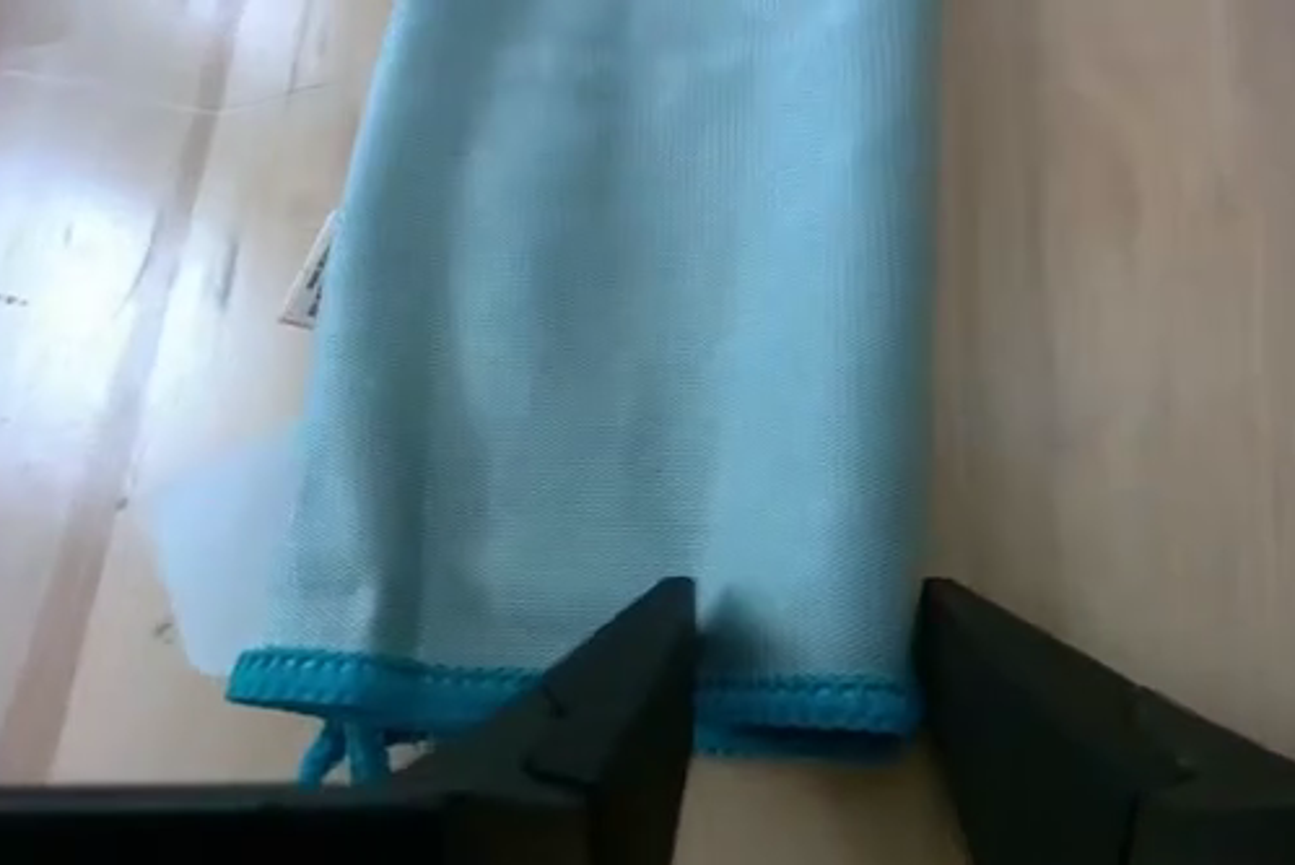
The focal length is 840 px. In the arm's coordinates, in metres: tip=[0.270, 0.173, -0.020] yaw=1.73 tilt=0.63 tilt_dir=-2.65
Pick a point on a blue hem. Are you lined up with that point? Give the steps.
Blue hem: pixel (772, 715)
Going straight down, the gripper lands at: (822, 621)
Gap right in the image ~ -0.005 m
Gap up in the image ~ -0.011 m
Image right, in the arm's axes = (cos(yaw), sin(yaw)) = (cos(1.73), sin(1.73)) = (-0.159, 0.987)
Image up, in the arm's axes = (-sin(yaw), cos(yaw)) = (-0.987, -0.159)
Move = gap right * image right + gap up * image up = -0.005 * (-0.159, 0.987) + (-0.011) * (-0.987, -0.159) = (0.012, -0.003) m
Target = tip + move = (0.270, 0.173) + (0.012, -0.003) = (0.282, 0.170) m
Length of the move = sqrt(0.012**2 + (-0.003)**2) = 0.012 m
Lined up (within 0.02 m)? 0.012 < 0.02, so yes
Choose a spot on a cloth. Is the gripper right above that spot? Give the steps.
Cloth: pixel (616, 393)
Going straight down, the gripper lands at: (822, 621)
Gap right in the image ~ -0.028 m
Gap up in the image ~ 0.032 m
Image right, in the arm's axes = (cos(yaw), sin(yaw)) = (cos(1.73), sin(1.73)) = (-0.159, 0.987)
Image up, in the arm's axes = (-sin(yaw), cos(yaw)) = (-0.987, -0.159)
Move = gap right * image right + gap up * image up = -0.028 * (-0.159, 0.987) + 0.032 * (-0.987, -0.159) = (-0.027, -0.033) m
Target = tip + move = (0.270, 0.173) + (-0.027, -0.033) = (0.243, 0.140) m
Length of the move = sqrt((-0.027)**2 + (-0.033)**2) = 0.043 m
Lined up (within 0.02 m)? 0.043 >= 0.02, so no
